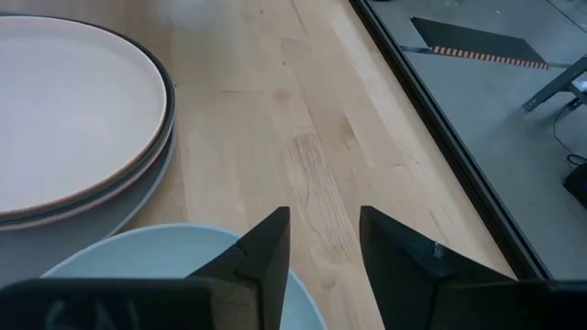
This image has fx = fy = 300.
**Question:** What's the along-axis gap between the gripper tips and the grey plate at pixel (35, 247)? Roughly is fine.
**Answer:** Approx. 57 mm

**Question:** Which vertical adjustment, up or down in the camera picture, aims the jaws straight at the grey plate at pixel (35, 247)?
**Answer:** Down

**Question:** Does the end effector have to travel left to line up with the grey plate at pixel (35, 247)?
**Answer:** Yes

